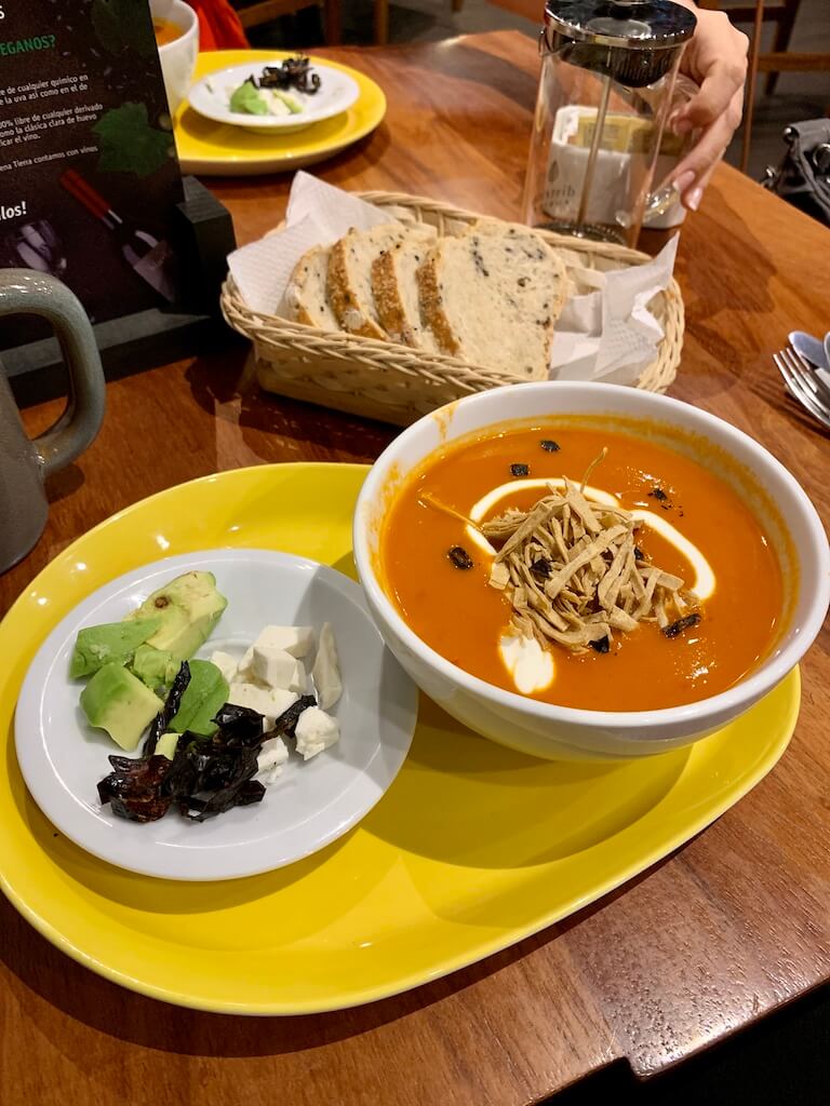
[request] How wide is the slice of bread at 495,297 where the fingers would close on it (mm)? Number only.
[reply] 79
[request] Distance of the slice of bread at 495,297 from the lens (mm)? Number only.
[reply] 621
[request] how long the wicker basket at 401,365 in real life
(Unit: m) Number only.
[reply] 0.212
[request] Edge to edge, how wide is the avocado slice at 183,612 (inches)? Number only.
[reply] 1.1
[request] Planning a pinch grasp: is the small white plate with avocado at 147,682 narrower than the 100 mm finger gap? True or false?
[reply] false
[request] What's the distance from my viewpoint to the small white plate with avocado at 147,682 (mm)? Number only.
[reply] 443
